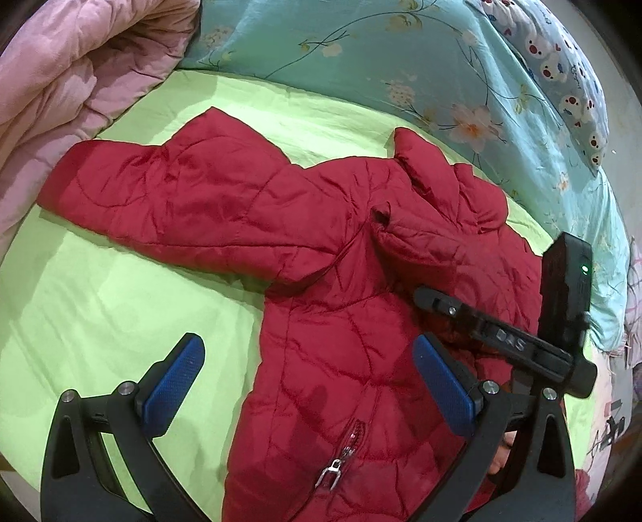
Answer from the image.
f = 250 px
range to point (401,78) = 12.1 inches
camera-to-point (396,439) distance = 6.2 inches
estimated depth of point (255,198) = 7.2 inches
